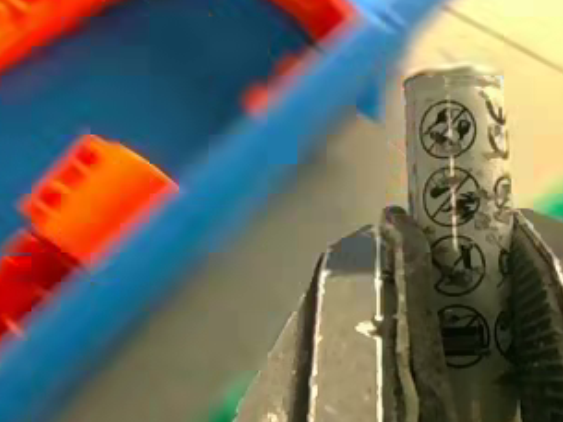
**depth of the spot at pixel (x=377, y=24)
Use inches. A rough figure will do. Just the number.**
7

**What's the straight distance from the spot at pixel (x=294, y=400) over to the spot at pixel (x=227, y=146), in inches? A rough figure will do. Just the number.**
4

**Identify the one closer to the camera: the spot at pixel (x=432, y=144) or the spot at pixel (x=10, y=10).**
spot at pixel (x=432, y=144)

